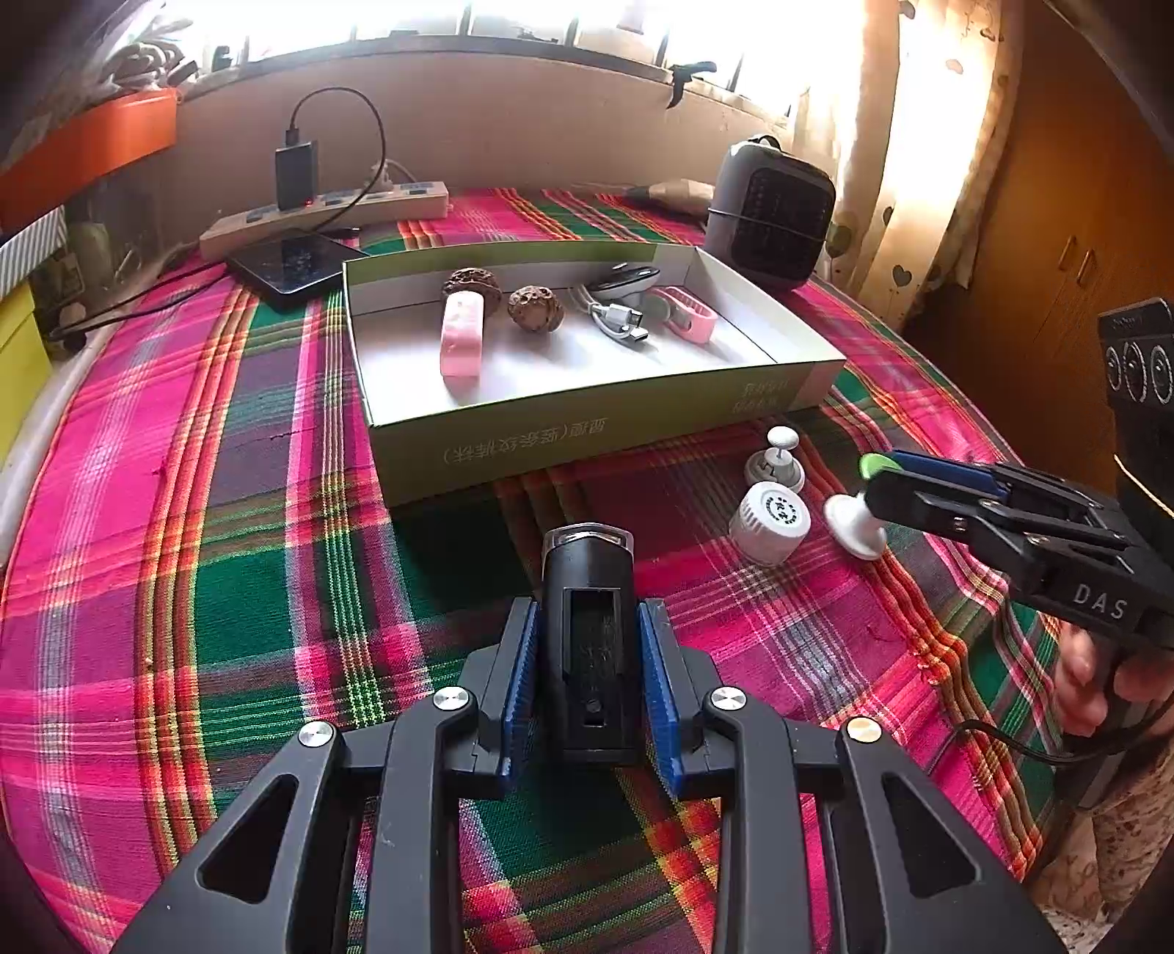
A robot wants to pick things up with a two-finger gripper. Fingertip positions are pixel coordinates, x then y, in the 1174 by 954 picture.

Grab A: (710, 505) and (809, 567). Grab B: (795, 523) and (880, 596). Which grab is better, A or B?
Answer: A

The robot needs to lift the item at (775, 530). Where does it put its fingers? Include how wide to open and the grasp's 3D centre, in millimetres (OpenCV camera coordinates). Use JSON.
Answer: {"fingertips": [[714, 494], [811, 572]], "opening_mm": 48, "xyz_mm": [66, 13, 162]}

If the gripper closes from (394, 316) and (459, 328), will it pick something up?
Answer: No

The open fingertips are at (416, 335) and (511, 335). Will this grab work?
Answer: Yes

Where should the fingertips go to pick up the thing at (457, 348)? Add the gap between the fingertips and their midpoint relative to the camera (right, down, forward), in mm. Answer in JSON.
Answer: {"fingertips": [[420, 351], [503, 352]], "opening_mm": 40, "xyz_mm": [-59, -69, 198]}

